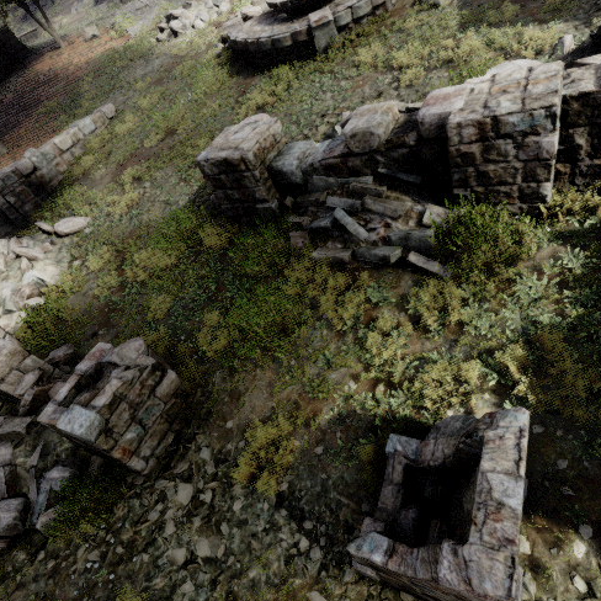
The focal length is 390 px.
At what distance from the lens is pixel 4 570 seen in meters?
5.34

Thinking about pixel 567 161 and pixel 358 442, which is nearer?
pixel 358 442

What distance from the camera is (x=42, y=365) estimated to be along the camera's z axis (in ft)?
24.9

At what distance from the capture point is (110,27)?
949 inches

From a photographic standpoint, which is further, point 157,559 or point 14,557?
point 14,557

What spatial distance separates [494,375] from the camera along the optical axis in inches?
182

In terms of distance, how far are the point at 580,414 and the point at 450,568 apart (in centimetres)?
247

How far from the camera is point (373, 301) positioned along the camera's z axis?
19.3 feet

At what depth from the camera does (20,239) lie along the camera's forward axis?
11.9m

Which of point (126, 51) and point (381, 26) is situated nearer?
point (381, 26)

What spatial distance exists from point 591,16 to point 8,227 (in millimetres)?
16235

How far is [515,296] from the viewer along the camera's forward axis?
507cm

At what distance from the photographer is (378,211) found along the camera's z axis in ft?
21.1

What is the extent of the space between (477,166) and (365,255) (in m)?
2.03

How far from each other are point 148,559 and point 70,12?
2194 inches

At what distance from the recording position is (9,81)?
25.1 meters

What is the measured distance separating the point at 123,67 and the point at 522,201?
19668 millimetres

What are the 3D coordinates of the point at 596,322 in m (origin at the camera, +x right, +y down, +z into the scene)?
(3.48, 0.26, 4.52)

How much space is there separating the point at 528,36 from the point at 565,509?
8559 millimetres

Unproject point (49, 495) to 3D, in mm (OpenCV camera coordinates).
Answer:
(-3610, 2827, 5714)

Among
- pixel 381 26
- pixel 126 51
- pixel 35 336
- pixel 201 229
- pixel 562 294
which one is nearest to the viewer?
pixel 562 294

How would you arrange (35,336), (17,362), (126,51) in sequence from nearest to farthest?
1. (17,362)
2. (35,336)
3. (126,51)

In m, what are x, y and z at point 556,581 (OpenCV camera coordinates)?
(2.37, 2.61, 3.51)
